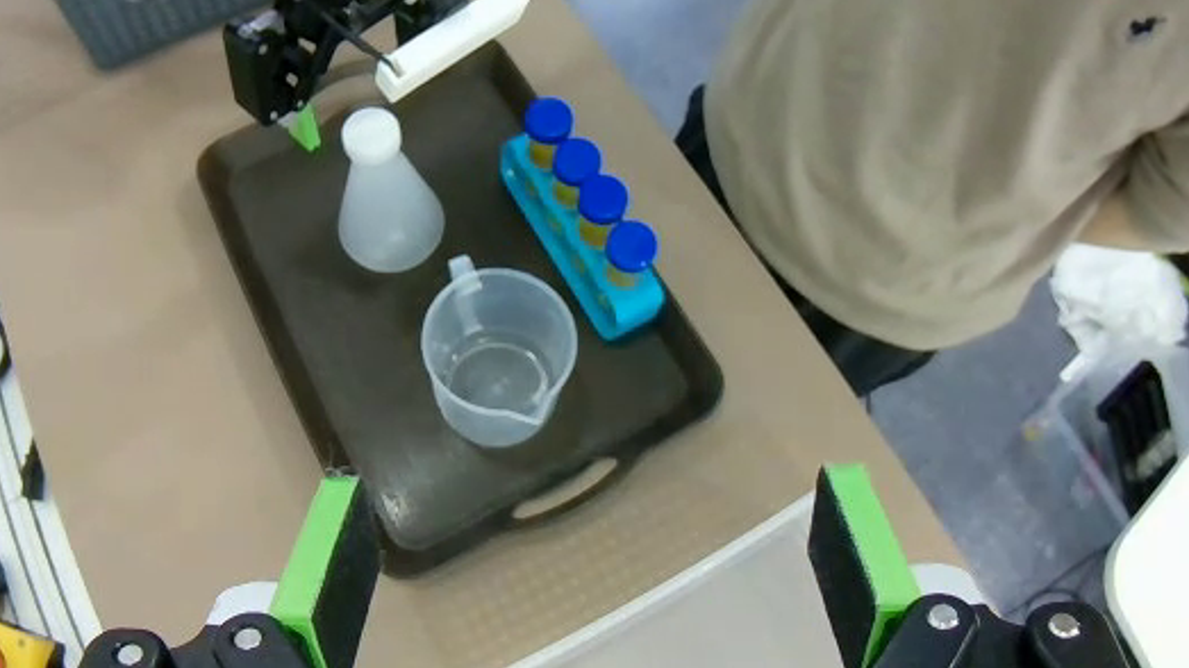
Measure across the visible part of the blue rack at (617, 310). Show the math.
True span ≈ 17.6 cm
Edges: (515, 136), (641, 325)
Apparent span = sqrt((641 - 515)^2 + (325 - 136)^2) = 227 px
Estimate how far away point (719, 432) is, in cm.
60.8
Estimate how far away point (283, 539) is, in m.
0.54
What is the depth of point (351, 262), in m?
0.64
